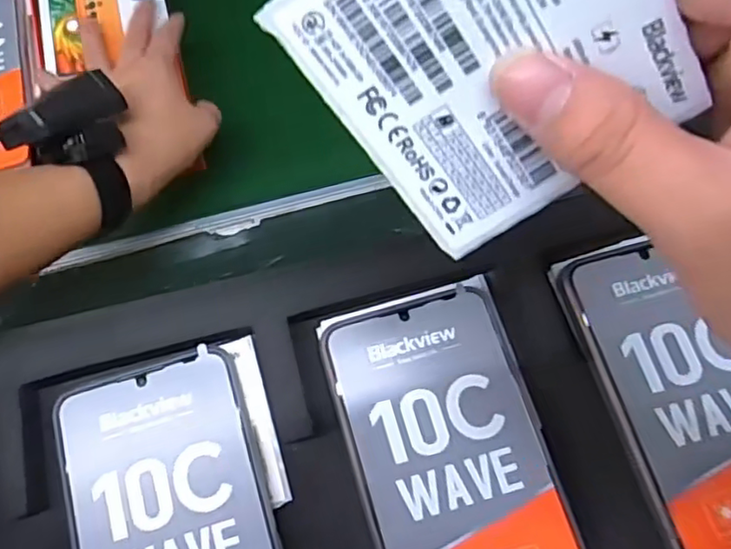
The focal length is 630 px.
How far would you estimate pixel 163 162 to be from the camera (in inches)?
14.21

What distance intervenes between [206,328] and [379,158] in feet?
0.508

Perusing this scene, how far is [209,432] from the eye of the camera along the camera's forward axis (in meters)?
0.268

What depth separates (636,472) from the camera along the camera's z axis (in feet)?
0.944

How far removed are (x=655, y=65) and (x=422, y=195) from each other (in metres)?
0.060

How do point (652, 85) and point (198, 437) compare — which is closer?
point (652, 85)

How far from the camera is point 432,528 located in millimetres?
268

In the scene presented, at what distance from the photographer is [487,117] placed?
0.150 metres

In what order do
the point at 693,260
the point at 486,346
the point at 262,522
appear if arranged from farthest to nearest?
1. the point at 486,346
2. the point at 262,522
3. the point at 693,260

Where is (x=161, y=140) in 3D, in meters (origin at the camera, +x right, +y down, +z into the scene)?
(-0.124, -0.081, 0.361)

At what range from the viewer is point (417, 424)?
0.911 feet

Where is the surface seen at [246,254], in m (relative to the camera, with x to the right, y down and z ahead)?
(-0.087, -0.015, 0.446)

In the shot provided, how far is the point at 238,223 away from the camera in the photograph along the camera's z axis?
1.484ft

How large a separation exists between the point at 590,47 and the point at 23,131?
0.271 meters

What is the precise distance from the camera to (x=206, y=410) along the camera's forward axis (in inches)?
10.62

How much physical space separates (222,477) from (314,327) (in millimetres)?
75

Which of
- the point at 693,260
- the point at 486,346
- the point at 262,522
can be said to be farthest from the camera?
the point at 486,346

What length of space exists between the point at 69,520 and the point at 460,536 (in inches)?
6.17

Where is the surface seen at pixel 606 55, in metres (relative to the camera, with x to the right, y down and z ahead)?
(0.054, -0.050, 0.142)

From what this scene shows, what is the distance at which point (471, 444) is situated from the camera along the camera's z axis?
0.278 metres

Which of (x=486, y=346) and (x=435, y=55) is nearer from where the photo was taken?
(x=435, y=55)

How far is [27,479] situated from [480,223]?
0.208 m

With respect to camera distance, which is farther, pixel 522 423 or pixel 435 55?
pixel 522 423
